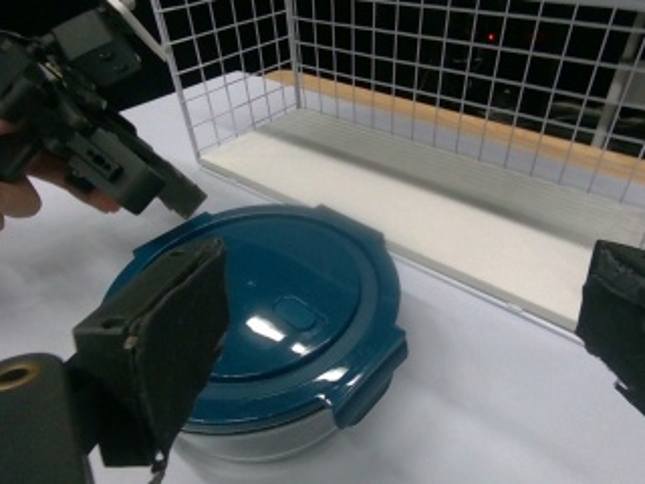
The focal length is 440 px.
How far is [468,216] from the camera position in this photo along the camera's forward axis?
0.346 m

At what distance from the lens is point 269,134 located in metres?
0.483

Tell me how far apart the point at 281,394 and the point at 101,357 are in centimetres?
12.1

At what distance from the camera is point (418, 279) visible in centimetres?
31.5

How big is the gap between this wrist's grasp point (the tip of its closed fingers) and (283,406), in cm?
9.0

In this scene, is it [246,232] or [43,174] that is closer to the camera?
[246,232]

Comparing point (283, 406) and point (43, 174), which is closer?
point (283, 406)

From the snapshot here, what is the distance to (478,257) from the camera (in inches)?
12.13

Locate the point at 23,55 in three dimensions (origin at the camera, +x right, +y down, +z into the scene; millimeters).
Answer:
(-147, -92, 229)

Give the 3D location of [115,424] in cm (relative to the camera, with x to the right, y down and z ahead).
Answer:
(-3.1, 2.7, 6.8)

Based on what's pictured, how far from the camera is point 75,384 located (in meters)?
0.066

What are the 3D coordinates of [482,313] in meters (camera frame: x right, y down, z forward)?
(0.108, 0.048, 0.285)

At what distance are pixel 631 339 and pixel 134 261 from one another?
23.2 cm

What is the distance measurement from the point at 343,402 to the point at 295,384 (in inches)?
0.82

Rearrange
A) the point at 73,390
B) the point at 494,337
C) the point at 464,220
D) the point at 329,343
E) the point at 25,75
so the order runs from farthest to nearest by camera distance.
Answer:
the point at 464,220 → the point at 494,337 → the point at 25,75 → the point at 329,343 → the point at 73,390

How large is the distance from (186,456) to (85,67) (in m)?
0.231

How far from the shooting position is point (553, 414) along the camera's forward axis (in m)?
0.227

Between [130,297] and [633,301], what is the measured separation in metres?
0.087

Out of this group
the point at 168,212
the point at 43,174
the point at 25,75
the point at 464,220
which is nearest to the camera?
the point at 25,75

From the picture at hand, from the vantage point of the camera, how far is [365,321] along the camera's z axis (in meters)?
0.200

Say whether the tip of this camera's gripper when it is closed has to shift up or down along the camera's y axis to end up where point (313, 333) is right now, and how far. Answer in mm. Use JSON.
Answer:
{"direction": "down", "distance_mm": 34}

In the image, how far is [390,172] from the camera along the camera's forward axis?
406 millimetres

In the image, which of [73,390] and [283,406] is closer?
[73,390]

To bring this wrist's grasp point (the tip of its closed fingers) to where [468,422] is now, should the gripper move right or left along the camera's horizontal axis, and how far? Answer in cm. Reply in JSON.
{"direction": "right", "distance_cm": 6.0}

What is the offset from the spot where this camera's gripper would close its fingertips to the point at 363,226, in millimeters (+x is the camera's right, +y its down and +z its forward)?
(6, -15, 146)

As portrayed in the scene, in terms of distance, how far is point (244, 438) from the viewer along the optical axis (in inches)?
7.17

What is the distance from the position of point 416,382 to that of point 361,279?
0.250ft
